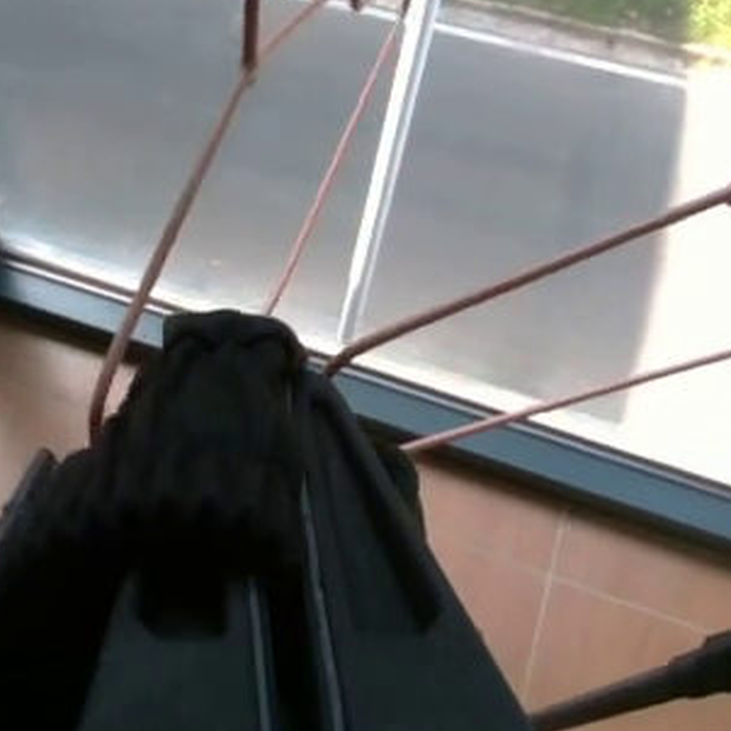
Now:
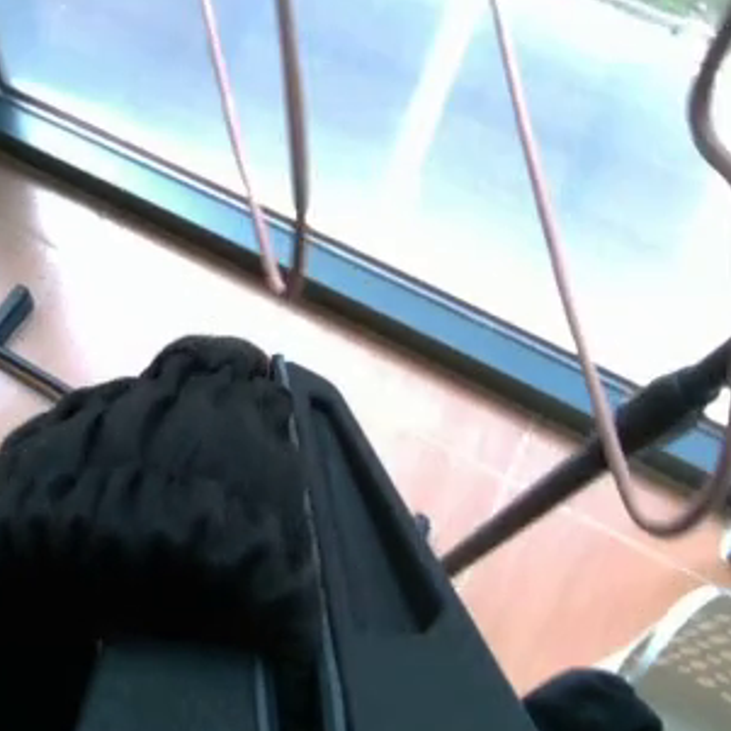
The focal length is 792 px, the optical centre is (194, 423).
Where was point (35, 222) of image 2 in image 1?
[48, 380]
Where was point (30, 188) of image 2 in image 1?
[38, 347]
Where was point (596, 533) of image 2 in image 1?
[646, 618]
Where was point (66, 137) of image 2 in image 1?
[67, 293]
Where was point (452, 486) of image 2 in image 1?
[497, 589]
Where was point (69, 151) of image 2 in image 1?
[71, 307]
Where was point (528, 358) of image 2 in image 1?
[548, 450]
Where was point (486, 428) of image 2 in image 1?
[521, 526]
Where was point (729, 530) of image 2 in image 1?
out of view
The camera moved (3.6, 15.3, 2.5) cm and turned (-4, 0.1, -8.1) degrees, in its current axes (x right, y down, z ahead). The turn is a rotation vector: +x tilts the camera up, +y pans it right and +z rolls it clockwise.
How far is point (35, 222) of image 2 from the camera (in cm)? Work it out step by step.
Match in image 1: (48, 380)
Lens distortion: small
With the camera's turn undone = (48, 380) rotated by (4, -0.1, 8.1) degrees = (57, 304)
Disparity in y = 304 - 222 = 82 px
Pixels from centre = 304 - 423 = -119 px
Depth = (focal length * move down - pixels from centre * move ahead) / disparity = (792 * 15.3 - (-119) * 2.5) / 82 = (12117.6 - (-297.5)) / 82 = 12415.1 / 82 = 151.4 cm
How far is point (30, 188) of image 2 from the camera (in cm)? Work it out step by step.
Match in image 1: (38, 347)
Lens distortion: small
With the camera's turn undone = (38, 347) rotated by (4, -0.1, 8.1) degrees = (51, 269)
Disparity in y = 269 - 188 = 81 px
Pixels from centre = 269 - 423 = -154 px
Depth = (focal length * move down - pixels from centre * move ahead) / disparity = (792 * 15.3 - (-154) * 2.5) / 81 = (12117.6 - (-385)) / 81 = 12502.6 / 81 = 154.4 cm
